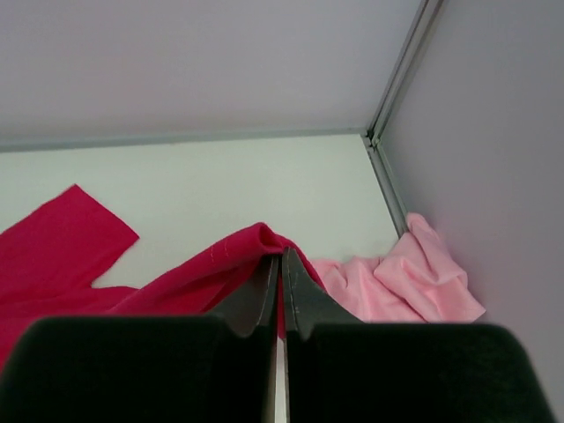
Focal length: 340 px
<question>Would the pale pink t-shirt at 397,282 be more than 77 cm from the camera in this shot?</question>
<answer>No.</answer>
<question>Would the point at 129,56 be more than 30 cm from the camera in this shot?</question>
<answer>Yes.</answer>
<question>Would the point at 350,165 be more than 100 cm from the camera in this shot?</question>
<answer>No.</answer>
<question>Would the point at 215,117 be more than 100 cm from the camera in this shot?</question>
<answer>No.</answer>
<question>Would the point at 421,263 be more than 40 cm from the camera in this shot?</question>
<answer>Yes.</answer>
